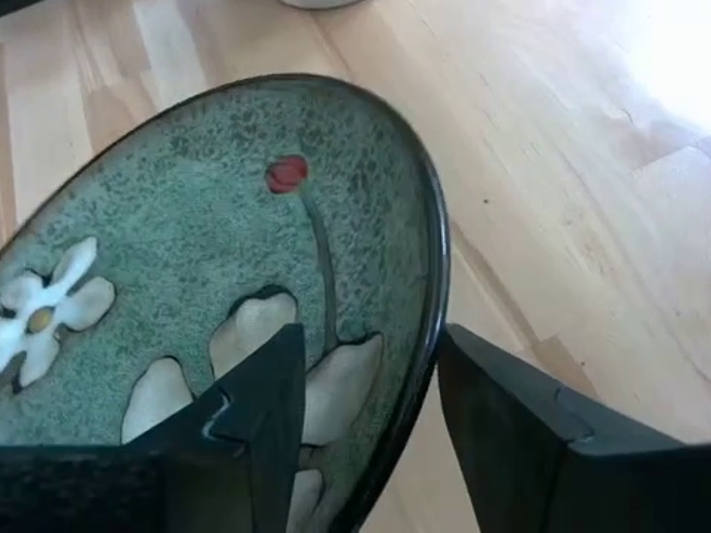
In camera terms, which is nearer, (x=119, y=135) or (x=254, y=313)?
(x=254, y=313)

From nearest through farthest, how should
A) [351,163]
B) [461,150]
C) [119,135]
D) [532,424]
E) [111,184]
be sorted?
[532,424]
[351,163]
[111,184]
[461,150]
[119,135]

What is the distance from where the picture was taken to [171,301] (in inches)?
6.97

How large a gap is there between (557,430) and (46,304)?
17.4 centimetres

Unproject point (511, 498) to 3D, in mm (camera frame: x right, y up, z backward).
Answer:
(24, -35, -74)

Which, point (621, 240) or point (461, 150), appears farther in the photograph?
point (461, 150)

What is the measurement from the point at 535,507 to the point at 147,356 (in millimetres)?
143

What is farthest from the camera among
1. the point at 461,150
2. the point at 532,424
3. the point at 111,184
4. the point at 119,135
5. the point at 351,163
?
the point at 119,135

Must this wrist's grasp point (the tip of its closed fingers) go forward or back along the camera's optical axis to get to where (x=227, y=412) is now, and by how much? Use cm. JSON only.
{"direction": "back", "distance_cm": 4.4}

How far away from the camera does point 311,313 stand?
0.156 metres

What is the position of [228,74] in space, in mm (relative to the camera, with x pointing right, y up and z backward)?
(-71, 107, -267)

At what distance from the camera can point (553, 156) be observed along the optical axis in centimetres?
21.2

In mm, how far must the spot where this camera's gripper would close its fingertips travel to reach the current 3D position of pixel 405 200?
46

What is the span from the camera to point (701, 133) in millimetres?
207

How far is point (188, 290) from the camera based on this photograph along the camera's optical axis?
178 millimetres

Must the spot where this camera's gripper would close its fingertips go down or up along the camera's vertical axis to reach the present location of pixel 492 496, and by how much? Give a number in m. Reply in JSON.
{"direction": "down", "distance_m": 0.020}

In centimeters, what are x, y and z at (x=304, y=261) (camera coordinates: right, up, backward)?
(-1.7, 0.2, -16.3)

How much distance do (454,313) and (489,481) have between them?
0.354 ft

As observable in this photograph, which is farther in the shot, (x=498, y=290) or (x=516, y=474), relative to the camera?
(x=498, y=290)

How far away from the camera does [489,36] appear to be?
9.89 inches

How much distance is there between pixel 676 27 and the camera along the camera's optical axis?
23.6 centimetres

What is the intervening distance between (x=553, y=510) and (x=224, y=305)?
0.438 feet

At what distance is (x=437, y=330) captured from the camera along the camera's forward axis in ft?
0.342

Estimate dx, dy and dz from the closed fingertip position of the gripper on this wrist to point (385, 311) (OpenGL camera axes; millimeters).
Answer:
(0, 6, -24)

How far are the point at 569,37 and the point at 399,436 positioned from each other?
230 mm

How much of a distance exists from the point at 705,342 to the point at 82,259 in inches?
8.81

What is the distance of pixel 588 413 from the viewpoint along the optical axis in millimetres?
68
